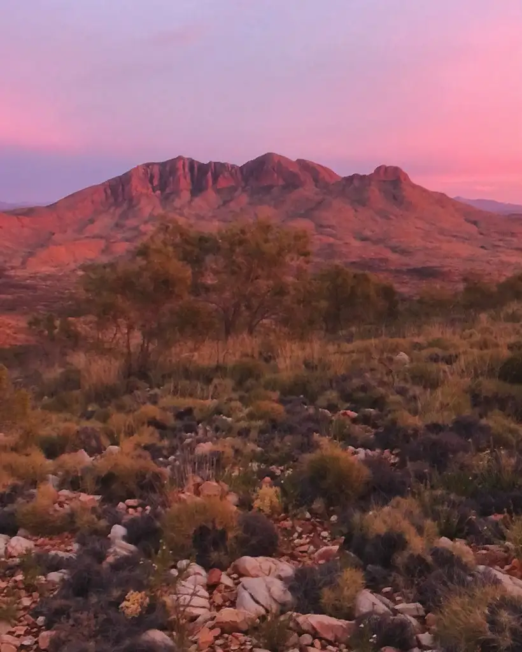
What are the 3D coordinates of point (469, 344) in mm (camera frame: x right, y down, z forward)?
(3411, 297, 9234)

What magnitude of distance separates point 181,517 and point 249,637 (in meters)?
1.10

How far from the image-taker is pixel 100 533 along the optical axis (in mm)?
3973

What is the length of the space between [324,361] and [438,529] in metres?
5.16

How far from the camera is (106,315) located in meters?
10.6

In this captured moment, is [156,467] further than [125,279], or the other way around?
[125,279]

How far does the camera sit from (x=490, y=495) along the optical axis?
4176mm

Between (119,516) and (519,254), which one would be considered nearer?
(119,516)

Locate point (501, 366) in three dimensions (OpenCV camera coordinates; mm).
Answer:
(3167, 531, 7418)

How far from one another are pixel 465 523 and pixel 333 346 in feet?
23.1

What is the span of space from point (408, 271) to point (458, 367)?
52.1m

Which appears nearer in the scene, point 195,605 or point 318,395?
point 195,605

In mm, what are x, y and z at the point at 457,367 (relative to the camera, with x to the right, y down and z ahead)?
(2636, 560, 7574)

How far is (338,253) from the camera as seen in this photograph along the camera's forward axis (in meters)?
71.4

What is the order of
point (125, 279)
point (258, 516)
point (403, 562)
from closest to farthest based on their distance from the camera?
point (403, 562)
point (258, 516)
point (125, 279)

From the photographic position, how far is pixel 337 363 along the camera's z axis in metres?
8.51

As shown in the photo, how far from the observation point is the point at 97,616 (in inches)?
116

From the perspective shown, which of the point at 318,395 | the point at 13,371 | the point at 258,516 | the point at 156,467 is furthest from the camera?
the point at 13,371

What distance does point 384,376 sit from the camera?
7637 millimetres

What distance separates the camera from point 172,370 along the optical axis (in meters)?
9.75

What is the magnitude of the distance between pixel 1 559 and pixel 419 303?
1749 centimetres

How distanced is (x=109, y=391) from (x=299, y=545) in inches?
232

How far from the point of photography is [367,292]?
17.5 meters
